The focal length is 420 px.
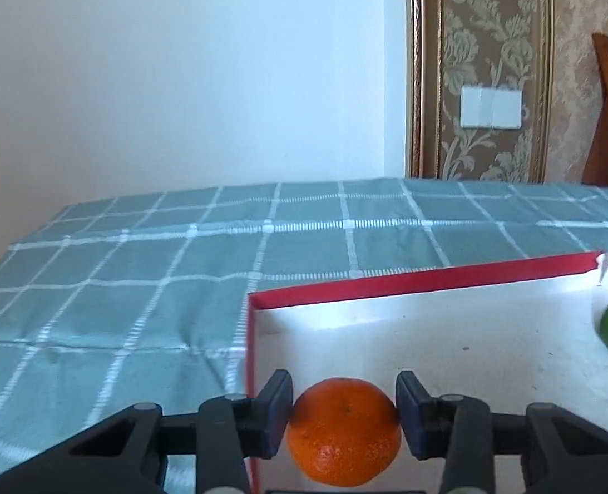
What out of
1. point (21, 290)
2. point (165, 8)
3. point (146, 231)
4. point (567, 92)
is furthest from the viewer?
point (567, 92)

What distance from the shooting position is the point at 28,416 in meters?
0.218

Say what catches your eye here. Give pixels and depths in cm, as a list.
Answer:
- mandarin (345, 437): 11.7 cm

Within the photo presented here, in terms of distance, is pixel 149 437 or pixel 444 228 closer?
pixel 149 437

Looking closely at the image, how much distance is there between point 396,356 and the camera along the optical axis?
258 mm

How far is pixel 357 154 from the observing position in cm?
87.8

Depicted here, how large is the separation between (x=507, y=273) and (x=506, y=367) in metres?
0.090

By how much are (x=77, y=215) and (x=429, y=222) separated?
509 millimetres

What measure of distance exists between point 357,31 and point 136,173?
531mm

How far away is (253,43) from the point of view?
2.418ft

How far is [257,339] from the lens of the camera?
27.9 cm

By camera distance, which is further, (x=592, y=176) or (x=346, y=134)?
(x=592, y=176)

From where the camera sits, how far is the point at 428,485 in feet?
0.546

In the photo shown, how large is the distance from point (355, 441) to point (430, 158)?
2.577 feet

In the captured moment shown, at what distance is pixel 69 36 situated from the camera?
0.635 metres

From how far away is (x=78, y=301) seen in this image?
0.346 m

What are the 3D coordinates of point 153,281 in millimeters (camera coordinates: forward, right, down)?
(375, -144, 30)

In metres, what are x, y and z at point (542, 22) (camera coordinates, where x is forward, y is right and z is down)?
(0.761, 0.546, -0.552)
